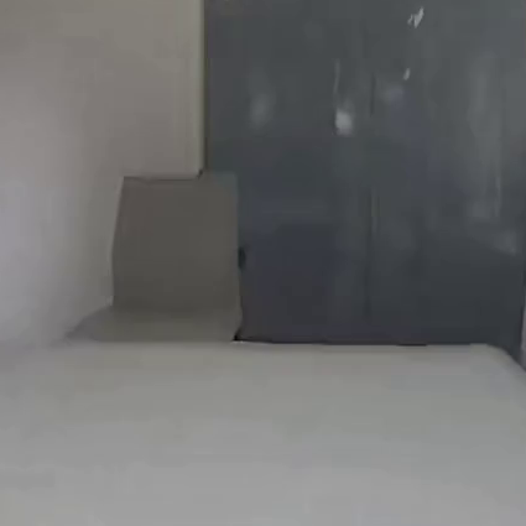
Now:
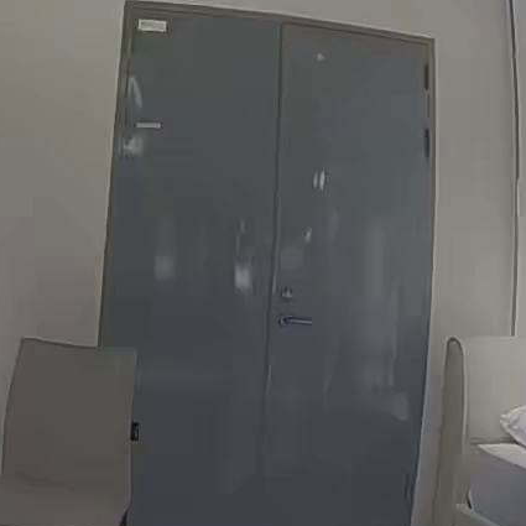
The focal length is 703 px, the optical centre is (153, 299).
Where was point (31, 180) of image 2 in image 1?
[122, 24]
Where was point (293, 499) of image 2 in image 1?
[402, 334]
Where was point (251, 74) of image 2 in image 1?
out of view
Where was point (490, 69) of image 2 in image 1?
out of view
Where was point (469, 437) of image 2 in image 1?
out of view
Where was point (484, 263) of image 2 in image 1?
out of view
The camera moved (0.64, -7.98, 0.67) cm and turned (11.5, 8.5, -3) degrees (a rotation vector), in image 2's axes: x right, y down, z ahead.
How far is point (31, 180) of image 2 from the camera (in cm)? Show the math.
Same point in image 1: (122, 24)
Lens distortion: too large to triangulate
Estimated depth ≈ 291.7 cm
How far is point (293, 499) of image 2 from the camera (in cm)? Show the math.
Same point in image 1: (402, 334)
Lens distortion: too large to triangulate
Estimated depth ≈ 296.2 cm
